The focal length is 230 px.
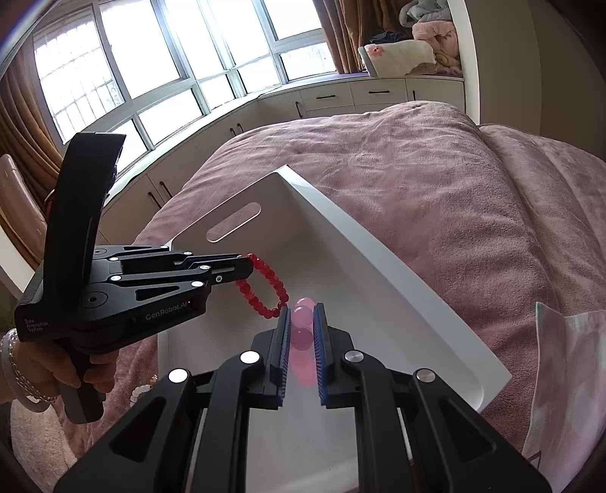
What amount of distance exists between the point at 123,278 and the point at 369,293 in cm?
17.4

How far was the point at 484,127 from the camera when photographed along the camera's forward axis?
0.430m

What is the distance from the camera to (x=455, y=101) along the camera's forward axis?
0.942 m

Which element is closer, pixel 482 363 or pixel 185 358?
pixel 482 363

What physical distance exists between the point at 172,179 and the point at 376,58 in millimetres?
1319

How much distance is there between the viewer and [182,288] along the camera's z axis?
0.116 m

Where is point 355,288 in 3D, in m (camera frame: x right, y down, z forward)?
(0.050, 0.034, 0.217)

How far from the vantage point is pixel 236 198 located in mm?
266

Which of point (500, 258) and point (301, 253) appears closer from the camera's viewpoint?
point (500, 258)

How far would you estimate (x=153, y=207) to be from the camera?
0.942m

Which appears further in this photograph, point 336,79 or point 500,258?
point 336,79

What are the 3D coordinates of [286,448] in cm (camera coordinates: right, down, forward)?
(-1.5, 17.4, 15.2)

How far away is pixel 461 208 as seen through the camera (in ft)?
0.668

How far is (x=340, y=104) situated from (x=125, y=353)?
5.316 feet

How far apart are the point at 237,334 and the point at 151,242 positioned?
0.347 m

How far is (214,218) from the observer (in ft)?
0.880

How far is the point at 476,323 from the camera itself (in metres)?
0.140

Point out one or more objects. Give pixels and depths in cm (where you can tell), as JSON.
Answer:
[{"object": "pale printed pillow", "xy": [568, 379]}, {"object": "pink bead bracelet", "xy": [302, 341]}, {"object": "white box", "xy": [379, 250], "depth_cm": 13.5}]
